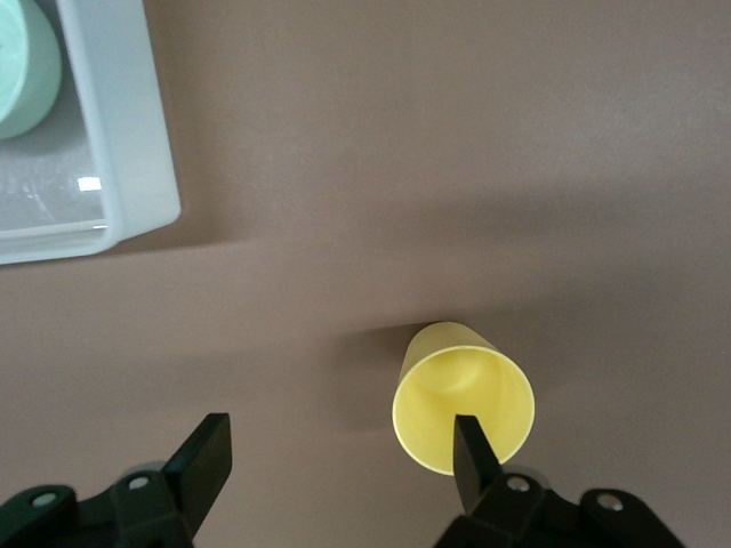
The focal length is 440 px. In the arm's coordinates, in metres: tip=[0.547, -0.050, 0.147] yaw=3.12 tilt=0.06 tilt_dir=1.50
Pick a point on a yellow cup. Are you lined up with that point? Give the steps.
Yellow cup: pixel (455, 373)
Where the gripper would land: (355, 335)
Error right in the image ≈ 0.071 m
Error up in the image ≈ -0.029 m
Image right, in the arm's axes = (cos(yaw), sin(yaw)) = (cos(3.12), sin(3.12)) = (-1.000, 0.022)
Image up, in the arm's axes = (-sin(yaw), cos(yaw)) = (-0.022, -1.000)
Move = error right * image right + error up * image up = 0.071 * (-1.000, 0.022) + (-0.029) * (-0.022, -1.000) = (-0.070, 0.031) m
Goal = tip + move = (0.547, -0.050) + (-0.070, 0.031) = (0.477, -0.019) m
Distance to move = sqrt((-0.070)^2 + 0.031^2) = 0.077 m
Lined up (within 0.02 m)? 0.077 >= 0.02, so no
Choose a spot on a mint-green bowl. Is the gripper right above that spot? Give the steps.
Mint-green bowl: pixel (29, 46)
Where the gripper would land: (355, 335)
Error right in the image ≈ -0.175 m
Error up in the image ≈ 0.180 m
Image right, in the arm's axes = (cos(yaw), sin(yaw)) = (cos(3.12), sin(3.12)) = (-1.000, 0.022)
Image up, in the arm's axes = (-sin(yaw), cos(yaw)) = (-0.022, -1.000)
Move = error right * image right + error up * image up = -0.175 * (-1.000, 0.022) + 0.180 * (-0.022, -1.000) = (0.171, -0.184) m
Goal = tip + move = (0.547, -0.050) + (0.171, -0.184) = (0.718, -0.234) m
Distance to move = sqrt(0.171^2 + (-0.184)^2) = 0.251 m
Lined up (within 0.02 m)? 0.251 >= 0.02, so no
